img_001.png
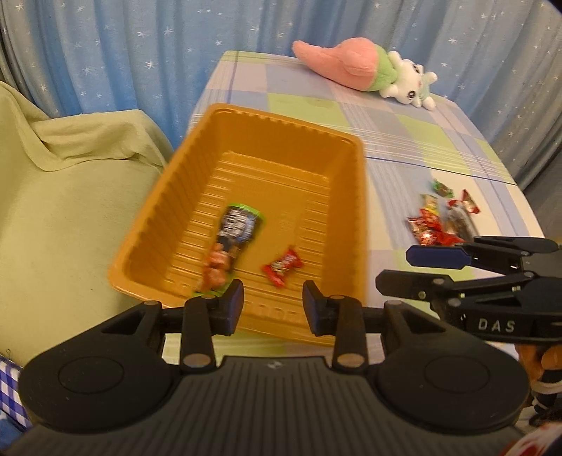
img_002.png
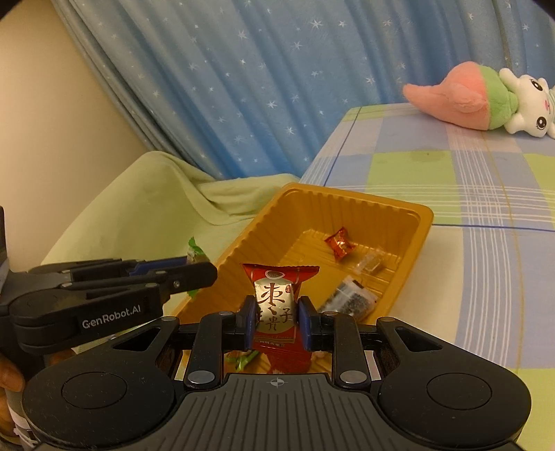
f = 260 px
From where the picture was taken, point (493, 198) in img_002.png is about 262 mm away.
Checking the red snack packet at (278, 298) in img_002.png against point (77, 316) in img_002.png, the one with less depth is point (77, 316) in img_002.png.
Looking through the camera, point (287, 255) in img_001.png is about 267 mm away.
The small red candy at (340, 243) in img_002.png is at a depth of 317 mm.
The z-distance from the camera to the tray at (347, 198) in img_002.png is 301 mm.
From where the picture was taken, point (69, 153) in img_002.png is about 894 mm away.
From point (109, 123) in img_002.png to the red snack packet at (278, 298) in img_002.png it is 1398 mm.
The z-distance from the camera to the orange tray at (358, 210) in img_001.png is 259 mm.
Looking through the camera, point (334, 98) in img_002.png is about 692 mm away.
